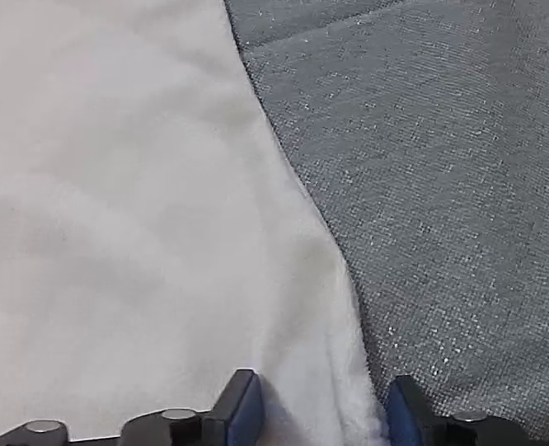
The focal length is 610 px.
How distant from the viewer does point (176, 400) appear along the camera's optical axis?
0.166 m

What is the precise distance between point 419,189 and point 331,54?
0.197ft

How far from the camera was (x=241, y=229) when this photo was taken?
186mm

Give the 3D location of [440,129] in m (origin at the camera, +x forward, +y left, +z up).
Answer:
(0.193, -0.053, 0.031)

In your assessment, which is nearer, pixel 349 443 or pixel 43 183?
pixel 349 443

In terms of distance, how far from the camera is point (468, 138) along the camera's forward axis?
190mm

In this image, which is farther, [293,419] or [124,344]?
[124,344]

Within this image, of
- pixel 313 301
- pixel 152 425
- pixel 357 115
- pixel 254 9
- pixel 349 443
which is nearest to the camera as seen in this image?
pixel 152 425

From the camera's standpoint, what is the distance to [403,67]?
20.5 cm

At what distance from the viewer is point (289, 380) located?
153 millimetres

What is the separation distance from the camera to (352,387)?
0.148 metres

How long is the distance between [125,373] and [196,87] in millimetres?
99

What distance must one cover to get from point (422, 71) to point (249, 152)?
6.6cm

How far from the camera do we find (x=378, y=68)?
20.5 cm

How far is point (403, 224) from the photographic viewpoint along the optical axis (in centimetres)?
18.1

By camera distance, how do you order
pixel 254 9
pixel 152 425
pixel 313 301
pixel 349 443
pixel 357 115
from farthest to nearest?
pixel 254 9
pixel 357 115
pixel 313 301
pixel 349 443
pixel 152 425

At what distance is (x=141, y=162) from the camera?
0.201m

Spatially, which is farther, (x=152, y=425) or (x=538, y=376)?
(x=538, y=376)

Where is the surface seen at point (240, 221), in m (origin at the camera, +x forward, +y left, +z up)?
(0.188, 0.010, 0.001)

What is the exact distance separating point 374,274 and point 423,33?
0.093 m

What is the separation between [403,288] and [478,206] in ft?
0.116

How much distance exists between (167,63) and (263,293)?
0.312 ft

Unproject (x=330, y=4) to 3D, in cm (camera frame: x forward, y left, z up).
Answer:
(22.1, -2.0, 8.2)
